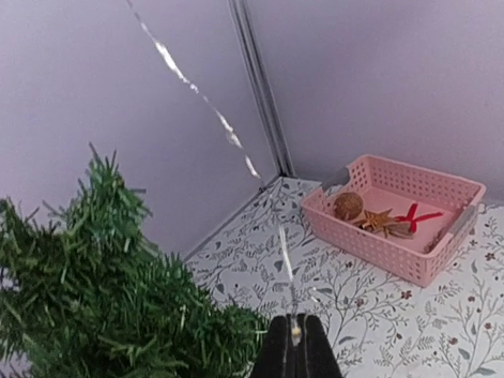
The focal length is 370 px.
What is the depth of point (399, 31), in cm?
66.6
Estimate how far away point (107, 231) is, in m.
0.17
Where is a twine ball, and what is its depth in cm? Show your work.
Position in the image: (348, 206)
Edges: (334, 206), (363, 206)
Apparent span = 363 - 334 = 29 px
Real span ≈ 5.9 cm
Depth = focal length × real span / apparent span = 370 × 5.9 / 29 = 75.3 cm
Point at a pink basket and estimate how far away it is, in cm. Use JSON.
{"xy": [386, 184], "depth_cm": 77.7}
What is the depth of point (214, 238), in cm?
78.4
